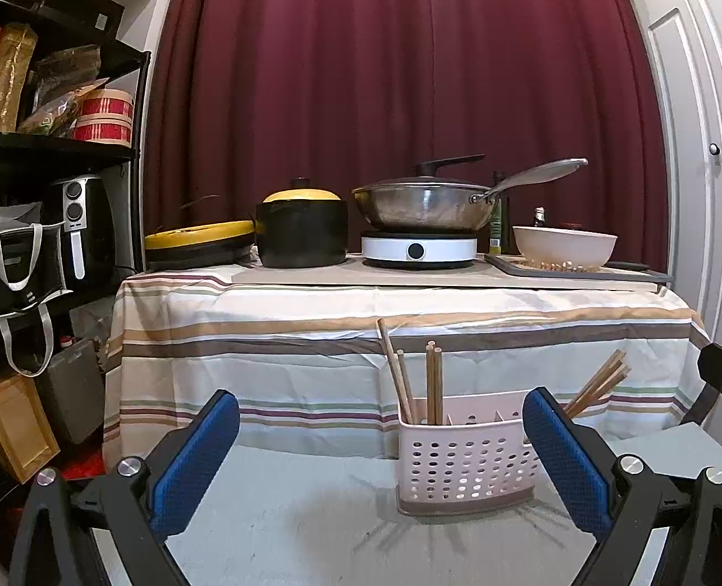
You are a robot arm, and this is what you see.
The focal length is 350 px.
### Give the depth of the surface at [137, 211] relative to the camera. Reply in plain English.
The depth is 89.6 cm.

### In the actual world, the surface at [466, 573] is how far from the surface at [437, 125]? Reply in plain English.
The distance is about 106.1 cm.

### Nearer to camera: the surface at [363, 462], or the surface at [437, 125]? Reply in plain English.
The nearer one is the surface at [363, 462].

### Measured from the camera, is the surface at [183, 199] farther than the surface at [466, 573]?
yes

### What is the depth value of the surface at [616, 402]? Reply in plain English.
The camera is 50.5 cm from the surface at [616, 402].

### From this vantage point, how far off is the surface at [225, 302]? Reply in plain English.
That's 60.6 cm.

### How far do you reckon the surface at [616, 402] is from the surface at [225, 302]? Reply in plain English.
Approximately 76.7 cm.

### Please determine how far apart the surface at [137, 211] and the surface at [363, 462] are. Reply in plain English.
Roughly 95.9 cm in a straight line.

